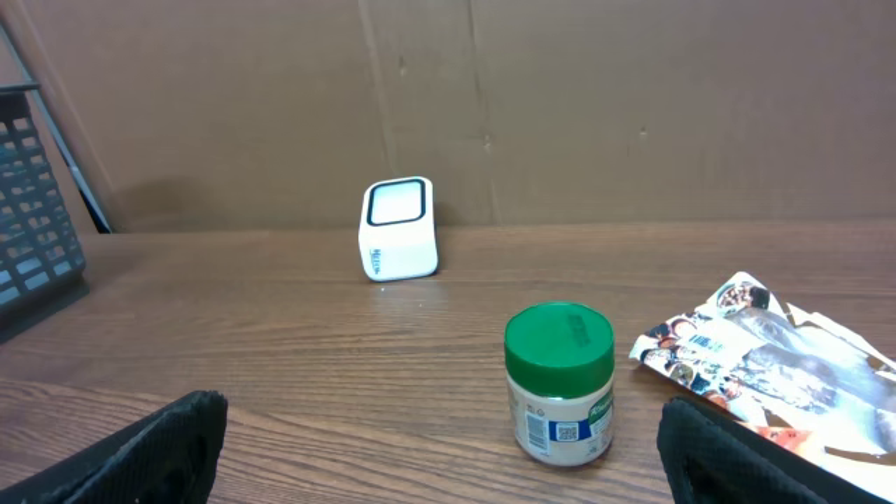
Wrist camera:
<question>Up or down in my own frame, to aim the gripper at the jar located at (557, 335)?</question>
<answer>For pointing at the jar located at (557, 335), the required vertical shift in the end effector's frame is down.</answer>
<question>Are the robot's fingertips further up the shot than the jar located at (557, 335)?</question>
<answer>No.</answer>
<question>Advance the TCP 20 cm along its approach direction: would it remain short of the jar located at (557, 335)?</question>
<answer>no</answer>
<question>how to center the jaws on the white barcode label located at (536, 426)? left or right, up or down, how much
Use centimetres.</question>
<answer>Approximately 5.5 cm to the right and 13.9 cm down.</answer>
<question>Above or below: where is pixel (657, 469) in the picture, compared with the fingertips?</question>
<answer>In the picture, pixel (657, 469) is below the fingertips.</answer>
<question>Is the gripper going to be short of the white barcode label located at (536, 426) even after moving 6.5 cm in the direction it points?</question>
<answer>yes</answer>
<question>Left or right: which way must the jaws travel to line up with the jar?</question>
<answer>That's right.</answer>
